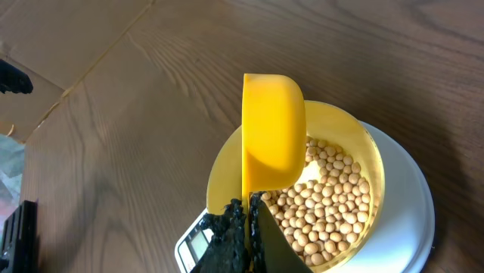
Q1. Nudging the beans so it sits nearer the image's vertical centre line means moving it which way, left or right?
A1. Left.

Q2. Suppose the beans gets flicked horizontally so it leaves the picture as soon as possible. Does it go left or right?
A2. Right.

